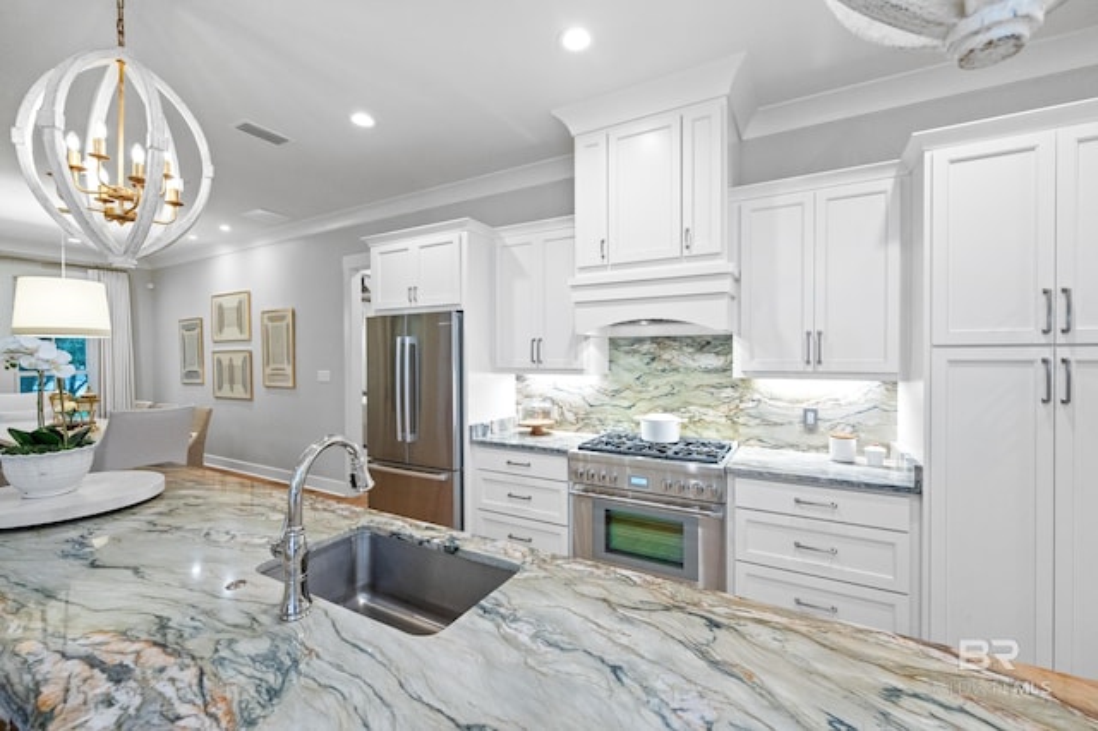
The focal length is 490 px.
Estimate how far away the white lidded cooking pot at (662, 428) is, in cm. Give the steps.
Edges: (639, 428), (681, 428)
True size ~ 23.6 cm
Apparent size = 681 - 639 = 42 px
Depth = focal length * true size / apparent size = 490 * 23.6 / 42 = 275.3 cm
